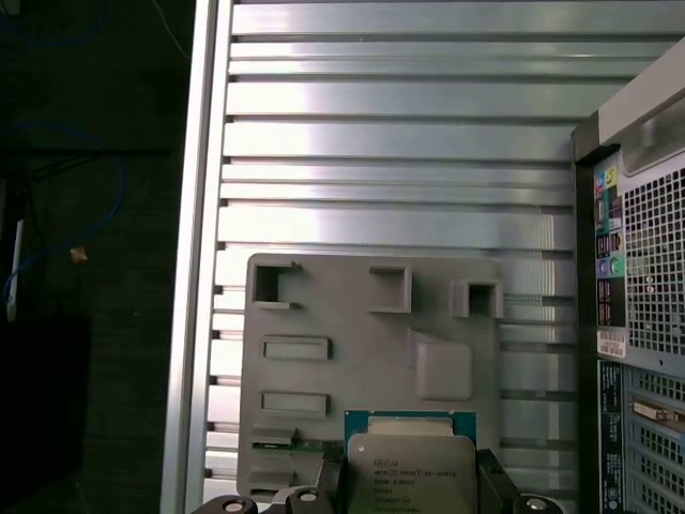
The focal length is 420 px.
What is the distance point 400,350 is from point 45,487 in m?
1.277

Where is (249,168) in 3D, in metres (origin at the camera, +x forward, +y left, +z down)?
(0.384, 0.083, -0.084)

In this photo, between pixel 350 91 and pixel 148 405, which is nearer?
pixel 350 91

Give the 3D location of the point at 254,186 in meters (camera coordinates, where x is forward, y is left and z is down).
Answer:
(0.383, 0.079, -0.067)

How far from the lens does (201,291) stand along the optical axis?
0.375 metres

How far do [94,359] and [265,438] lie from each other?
3.440 ft

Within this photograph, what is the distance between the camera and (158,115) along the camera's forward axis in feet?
4.048

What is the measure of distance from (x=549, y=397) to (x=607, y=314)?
0.084 m

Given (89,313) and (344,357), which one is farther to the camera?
(89,313)

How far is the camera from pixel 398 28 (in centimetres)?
38.5

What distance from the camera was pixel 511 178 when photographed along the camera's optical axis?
0.368 metres

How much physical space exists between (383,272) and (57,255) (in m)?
1.201

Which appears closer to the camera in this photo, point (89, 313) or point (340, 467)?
point (340, 467)

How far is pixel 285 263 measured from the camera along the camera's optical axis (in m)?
0.336

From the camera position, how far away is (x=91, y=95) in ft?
4.112

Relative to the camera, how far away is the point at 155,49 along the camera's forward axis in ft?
4.128

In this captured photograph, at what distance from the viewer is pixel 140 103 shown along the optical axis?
1.241m
